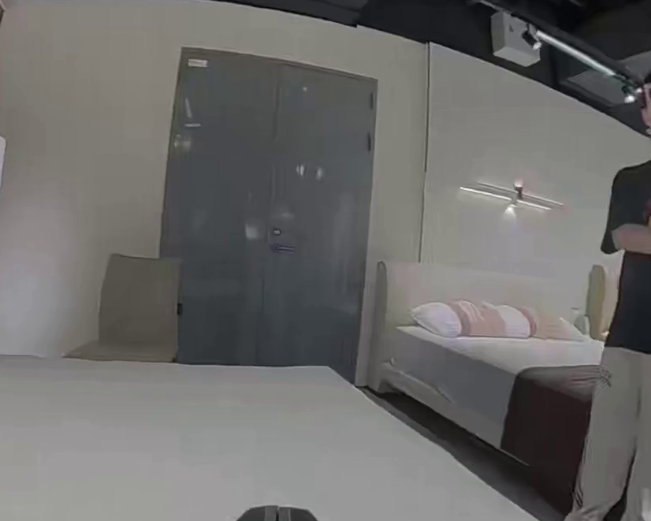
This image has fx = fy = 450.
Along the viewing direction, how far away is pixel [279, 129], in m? 3.032 meters
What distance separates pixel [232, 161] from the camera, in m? 2.933 meters
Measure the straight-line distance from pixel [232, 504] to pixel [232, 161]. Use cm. 264.0 centimeters
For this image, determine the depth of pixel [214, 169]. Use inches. 113.9 inches
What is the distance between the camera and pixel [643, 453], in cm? 103.3 centimeters
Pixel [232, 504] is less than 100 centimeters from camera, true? yes
